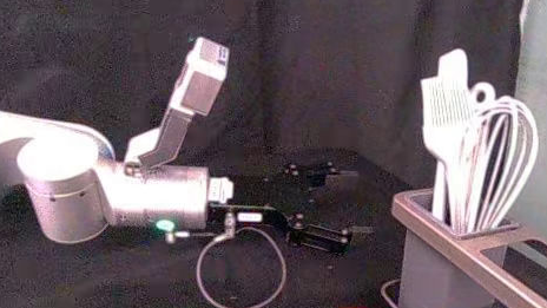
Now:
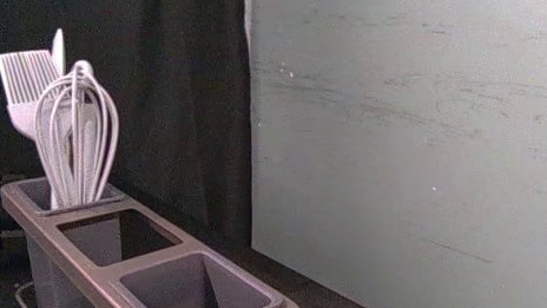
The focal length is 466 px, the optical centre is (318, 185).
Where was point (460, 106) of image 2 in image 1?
out of view
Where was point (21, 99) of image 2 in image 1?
[439, 122]
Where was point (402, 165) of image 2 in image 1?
out of view
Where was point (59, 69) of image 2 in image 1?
[467, 91]
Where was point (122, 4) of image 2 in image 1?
[401, 0]
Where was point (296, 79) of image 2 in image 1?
out of view
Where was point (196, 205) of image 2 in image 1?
hidden
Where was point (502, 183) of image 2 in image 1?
out of view
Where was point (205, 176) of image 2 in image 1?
hidden
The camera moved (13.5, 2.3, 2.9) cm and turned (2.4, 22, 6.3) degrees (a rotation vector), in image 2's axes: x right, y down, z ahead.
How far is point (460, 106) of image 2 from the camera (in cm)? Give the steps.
In image 1: out of view, so can't triangulate
Estimated depth ~ 68.7 cm
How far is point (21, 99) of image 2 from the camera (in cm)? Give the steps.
In image 1: (439, 122)
Lens distortion: small
Without the rotation = (439, 122) rotated by (-2.4, -22, -6.3) degrees = (251, 140)
Disparity in x = 251 - 21 = 230 px
Pixels from centre = 251 - 318 = -67 px
Depth = (focal length * move right - pixels from centre * move ahead) / disparity = (466 * 13.5 - (-67) * 2.9) / 230 = (6291 - (-194.3)) / 230 = 6485.3 / 230 = 28.2 cm
